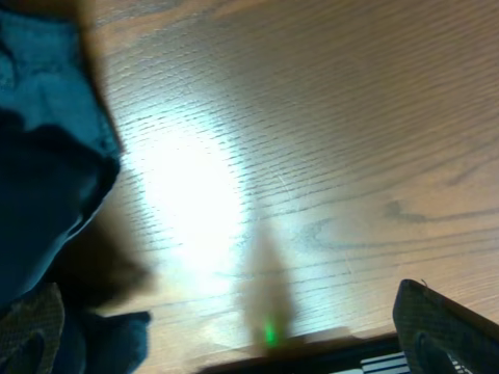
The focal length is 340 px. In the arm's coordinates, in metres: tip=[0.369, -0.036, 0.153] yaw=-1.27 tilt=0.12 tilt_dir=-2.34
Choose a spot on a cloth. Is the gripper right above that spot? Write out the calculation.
Cloth: pixel (7, 164)
Spot straight below the gripper: (213, 113)
Error right in the picture ≈ -0.147 m
Error up in the picture ≈ -0.033 m
Picture right, in the arm's axes = (cos(yaw), sin(yaw)) = (cos(-1.27), sin(-1.27)) = (0.296, -0.955)
Picture up, in the arm's axes = (-sin(yaw), cos(yaw)) = (0.955, 0.296)
Move = error right · picture right + error up · picture up = -0.147 · (0.296, -0.955) + (-0.033) · (0.955, 0.296) = (-0.075, 0.131) m
Target = tip + move = (0.369, -0.036) + (-0.075, 0.131) = (0.294, 0.095) m
Length of the move = √((-0.075)² + 0.131²) = 0.151 m
Lined up (within 0.02 m)? 0.151 ≥ 0.02, so no
